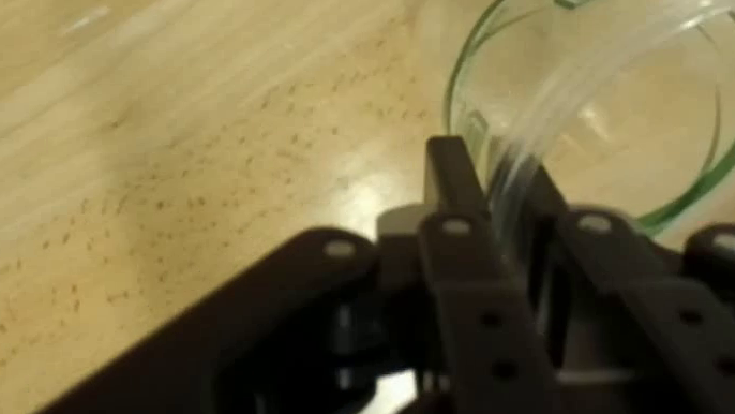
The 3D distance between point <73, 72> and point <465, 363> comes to 18.2 cm.
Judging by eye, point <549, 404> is 8.1 cm from the camera.
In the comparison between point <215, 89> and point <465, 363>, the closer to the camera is point <465, 363>.
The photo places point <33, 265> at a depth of 26.3 cm.
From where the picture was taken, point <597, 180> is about 26.3 cm away.
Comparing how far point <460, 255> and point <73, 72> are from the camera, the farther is point <73, 72>.
